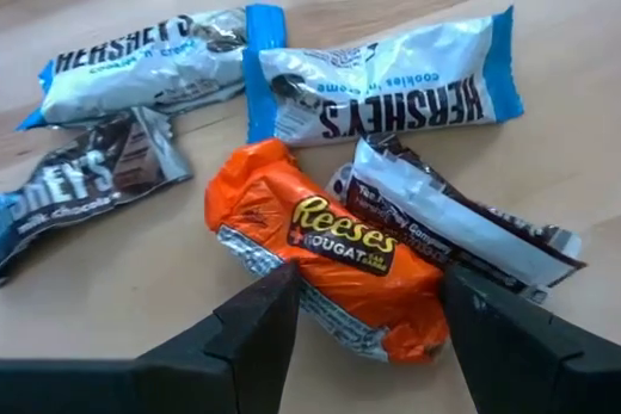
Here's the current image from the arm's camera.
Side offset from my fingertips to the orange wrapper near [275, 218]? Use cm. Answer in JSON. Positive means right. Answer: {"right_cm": -2.9}
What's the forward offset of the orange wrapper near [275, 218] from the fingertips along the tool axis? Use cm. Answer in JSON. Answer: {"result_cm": 1.0}
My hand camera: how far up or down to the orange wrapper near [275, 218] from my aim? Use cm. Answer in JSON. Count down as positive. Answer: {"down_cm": -1.6}
